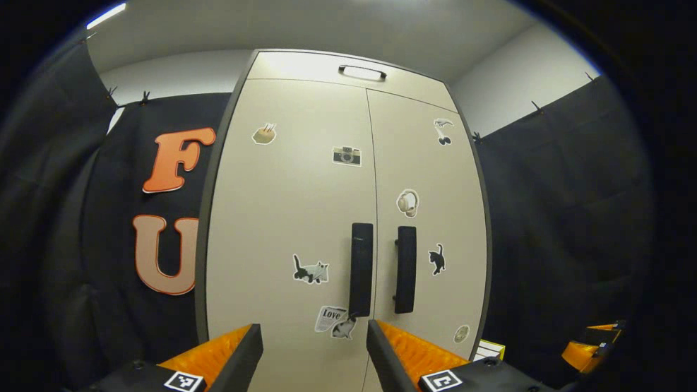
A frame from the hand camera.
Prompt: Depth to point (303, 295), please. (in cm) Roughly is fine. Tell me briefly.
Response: From the lens, point (303, 295) is about 31 cm away.

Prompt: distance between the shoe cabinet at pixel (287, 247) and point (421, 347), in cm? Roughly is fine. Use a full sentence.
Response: The direct distance between the shoe cabinet at pixel (287, 247) and point (421, 347) works out to 27 cm.

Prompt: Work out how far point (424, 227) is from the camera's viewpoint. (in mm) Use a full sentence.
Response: Seen from the camera, point (424, 227) lies at a depth of 394 mm.

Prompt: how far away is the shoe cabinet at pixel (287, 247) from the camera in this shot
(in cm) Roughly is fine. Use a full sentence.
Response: The z-distance from the camera to the shoe cabinet at pixel (287, 247) is 33 cm.

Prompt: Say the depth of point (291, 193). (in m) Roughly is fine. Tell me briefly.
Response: The z-distance from the camera to point (291, 193) is 0.35 m.

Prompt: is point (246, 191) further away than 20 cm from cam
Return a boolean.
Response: True

